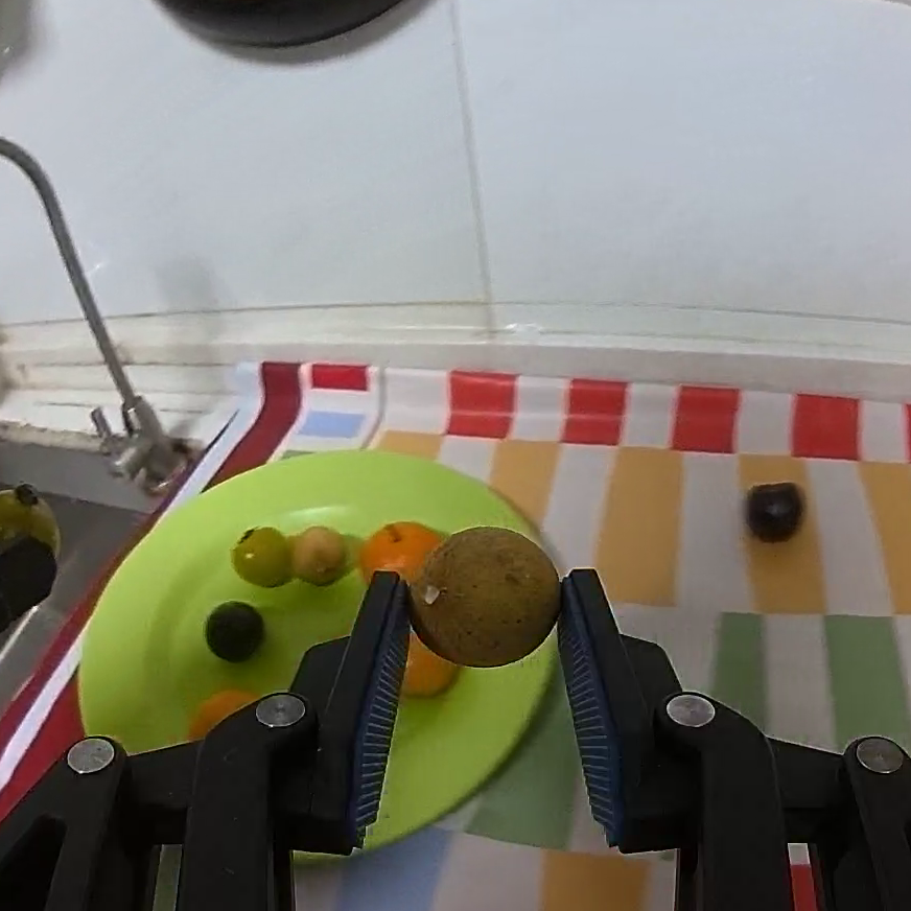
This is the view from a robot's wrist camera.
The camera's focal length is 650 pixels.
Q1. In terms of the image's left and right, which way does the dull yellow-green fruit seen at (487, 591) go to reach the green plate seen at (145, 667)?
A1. Left

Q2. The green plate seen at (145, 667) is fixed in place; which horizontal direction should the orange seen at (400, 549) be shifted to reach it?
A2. Left

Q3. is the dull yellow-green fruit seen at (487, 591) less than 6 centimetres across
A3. Yes

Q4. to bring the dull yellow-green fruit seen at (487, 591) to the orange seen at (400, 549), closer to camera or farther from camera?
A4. Farther

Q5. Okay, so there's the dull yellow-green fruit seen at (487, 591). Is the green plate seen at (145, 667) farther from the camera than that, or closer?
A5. Farther

